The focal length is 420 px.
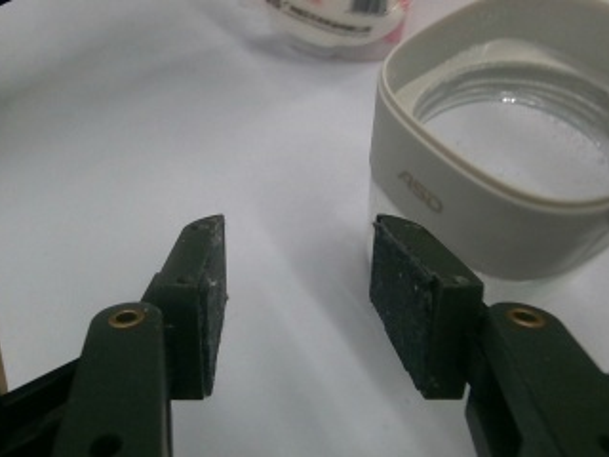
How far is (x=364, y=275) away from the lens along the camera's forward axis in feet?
0.657

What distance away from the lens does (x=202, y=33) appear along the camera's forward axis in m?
0.319

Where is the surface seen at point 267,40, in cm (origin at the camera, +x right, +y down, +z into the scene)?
(-2.8, -14.0, 30.6)

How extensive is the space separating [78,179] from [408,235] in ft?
0.768

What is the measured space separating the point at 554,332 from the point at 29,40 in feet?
1.419

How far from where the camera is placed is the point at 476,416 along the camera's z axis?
72mm

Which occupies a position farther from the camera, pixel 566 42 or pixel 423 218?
pixel 566 42

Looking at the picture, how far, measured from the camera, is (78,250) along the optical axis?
225 mm

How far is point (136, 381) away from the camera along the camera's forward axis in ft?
0.176

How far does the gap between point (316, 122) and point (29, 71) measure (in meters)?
0.249

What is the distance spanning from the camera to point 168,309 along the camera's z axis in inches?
2.81

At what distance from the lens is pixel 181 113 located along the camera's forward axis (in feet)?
0.901

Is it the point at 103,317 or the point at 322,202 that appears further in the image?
the point at 322,202

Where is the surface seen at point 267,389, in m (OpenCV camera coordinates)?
(-0.016, 0.069, 0.176)

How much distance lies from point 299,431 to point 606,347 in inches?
4.96

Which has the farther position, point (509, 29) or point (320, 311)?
point (320, 311)

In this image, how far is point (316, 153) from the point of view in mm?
244
